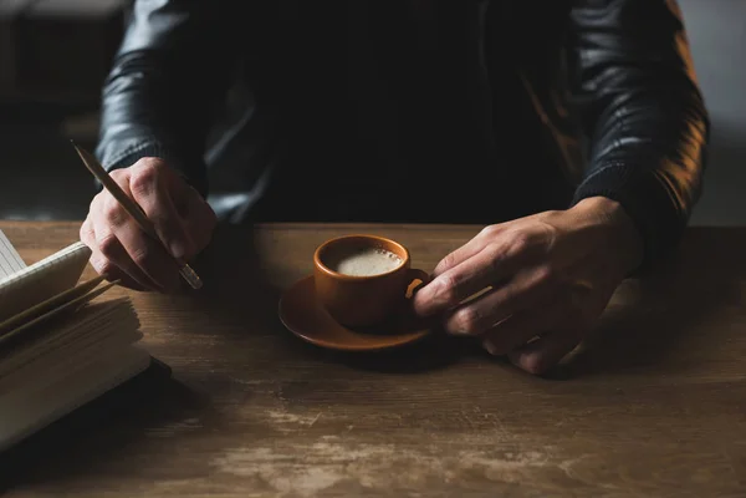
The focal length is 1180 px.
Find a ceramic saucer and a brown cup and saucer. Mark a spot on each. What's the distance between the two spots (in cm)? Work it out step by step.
Ceramic saucer: at (335, 333), depth ~ 91.6 cm
Brown cup and saucer: at (356, 296), depth ~ 89.7 cm
Offset in the image plane ~ 3.3 cm
Depth offset = 91.6 - 89.7 = 1.9 cm
Distance = sqrt(offset in the image plane**2 + depth offset**2) = sqrt(3.3**2 + 1.9**2) = 3.8 cm
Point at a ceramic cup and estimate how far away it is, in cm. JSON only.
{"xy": [362, 286], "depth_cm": 89.0}
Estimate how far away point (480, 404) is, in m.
0.855
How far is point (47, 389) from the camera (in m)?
0.830
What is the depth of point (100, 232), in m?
0.941
